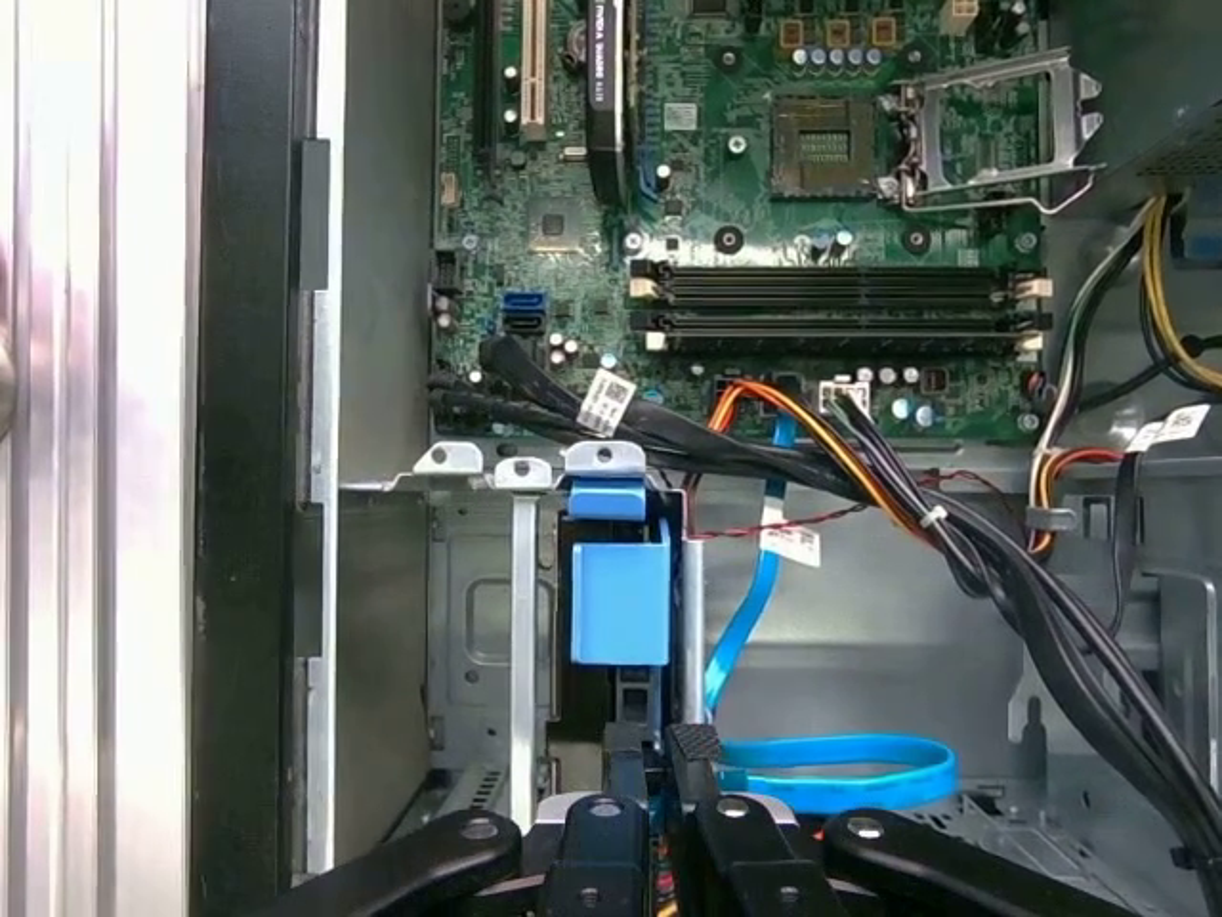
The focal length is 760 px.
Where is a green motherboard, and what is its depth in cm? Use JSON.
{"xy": [766, 134], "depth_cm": 30.5}
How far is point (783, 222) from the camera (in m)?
0.305
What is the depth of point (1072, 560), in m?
0.261
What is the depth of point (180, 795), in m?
0.329
